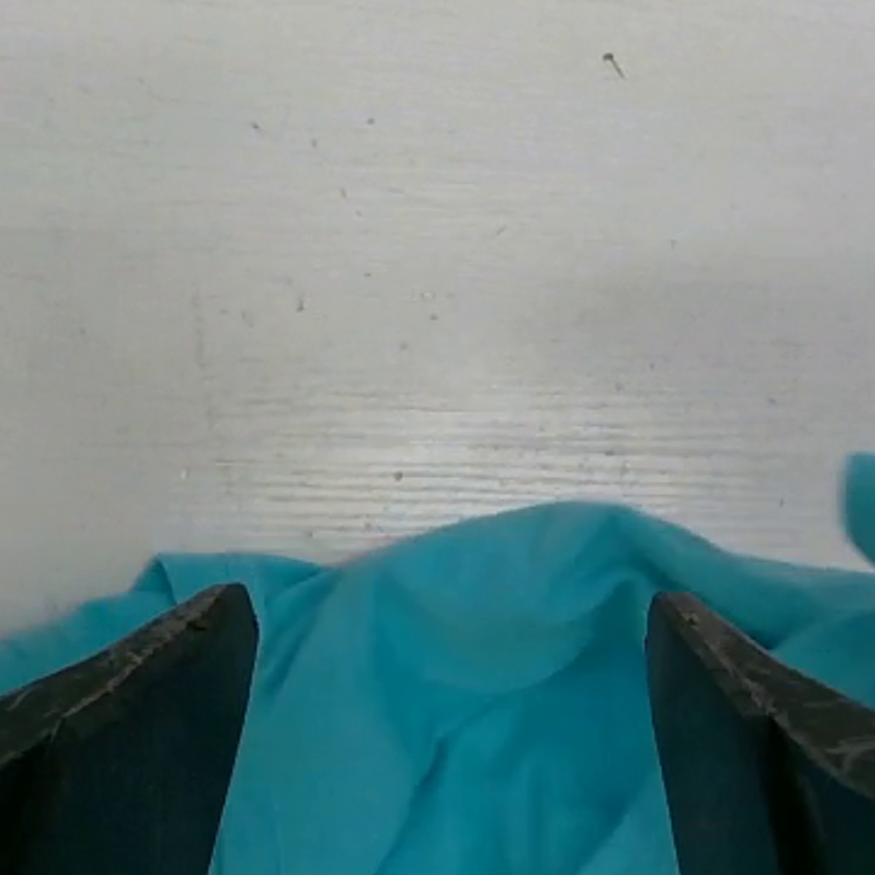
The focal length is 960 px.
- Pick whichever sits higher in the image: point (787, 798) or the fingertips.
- In the image, the fingertips appear higher than point (787, 798).
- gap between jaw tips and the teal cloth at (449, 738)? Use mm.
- The gap is 165 mm.
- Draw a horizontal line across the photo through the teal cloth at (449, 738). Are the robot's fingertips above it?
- Yes.
